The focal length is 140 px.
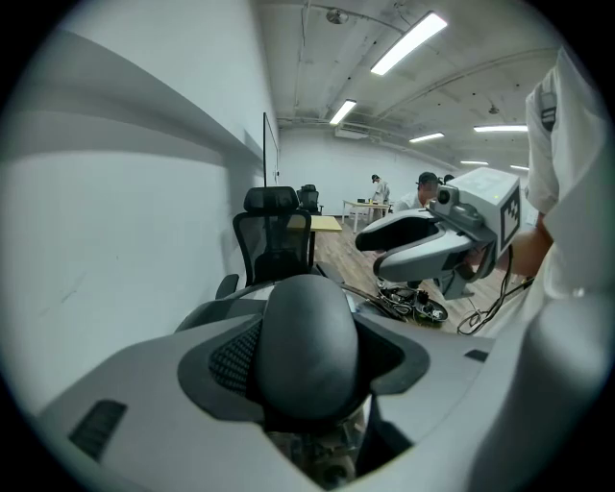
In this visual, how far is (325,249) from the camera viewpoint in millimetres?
2772

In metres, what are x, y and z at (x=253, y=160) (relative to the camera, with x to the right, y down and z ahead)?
(-0.630, -0.976, 1.499)

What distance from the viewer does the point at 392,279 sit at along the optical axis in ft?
0.336

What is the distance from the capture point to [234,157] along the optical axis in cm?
109.5

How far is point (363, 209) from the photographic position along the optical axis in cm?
445.6

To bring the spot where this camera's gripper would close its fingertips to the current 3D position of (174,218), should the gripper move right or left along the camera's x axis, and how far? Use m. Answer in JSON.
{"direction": "left", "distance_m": 0.548}

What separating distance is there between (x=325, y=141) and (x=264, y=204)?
177.03 inches

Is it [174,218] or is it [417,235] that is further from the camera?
[174,218]

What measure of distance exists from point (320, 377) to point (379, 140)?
5790 mm

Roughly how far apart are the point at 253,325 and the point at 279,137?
206.55 inches

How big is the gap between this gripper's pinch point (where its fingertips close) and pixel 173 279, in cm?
63.4

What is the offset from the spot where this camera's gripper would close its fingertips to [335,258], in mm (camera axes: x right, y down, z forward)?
(485, 182, 2352)

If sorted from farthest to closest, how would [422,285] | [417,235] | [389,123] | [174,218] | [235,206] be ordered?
1. [389,123]
2. [422,285]
3. [235,206]
4. [174,218]
5. [417,235]

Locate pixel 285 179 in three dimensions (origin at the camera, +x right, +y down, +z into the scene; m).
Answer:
(-0.662, -2.027, 4.246)

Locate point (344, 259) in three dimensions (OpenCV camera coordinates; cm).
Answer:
(63.2, 26.4, 240.4)

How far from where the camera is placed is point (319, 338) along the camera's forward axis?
83 mm

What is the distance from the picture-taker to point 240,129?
75.9 cm

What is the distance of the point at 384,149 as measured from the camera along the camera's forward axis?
13.914ft

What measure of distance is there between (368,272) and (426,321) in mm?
1042

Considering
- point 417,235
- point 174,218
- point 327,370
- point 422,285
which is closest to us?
point 327,370

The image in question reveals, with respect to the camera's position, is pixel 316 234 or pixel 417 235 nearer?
pixel 417 235

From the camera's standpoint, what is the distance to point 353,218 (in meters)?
4.605

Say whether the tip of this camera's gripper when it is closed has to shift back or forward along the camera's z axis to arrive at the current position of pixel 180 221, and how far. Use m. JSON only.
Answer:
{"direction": "forward", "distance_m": 0.391}

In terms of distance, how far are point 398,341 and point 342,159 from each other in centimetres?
516.4

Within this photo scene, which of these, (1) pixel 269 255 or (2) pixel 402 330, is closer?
(2) pixel 402 330

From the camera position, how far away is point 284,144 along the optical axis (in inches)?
158.15

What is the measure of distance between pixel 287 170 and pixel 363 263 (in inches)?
141.30
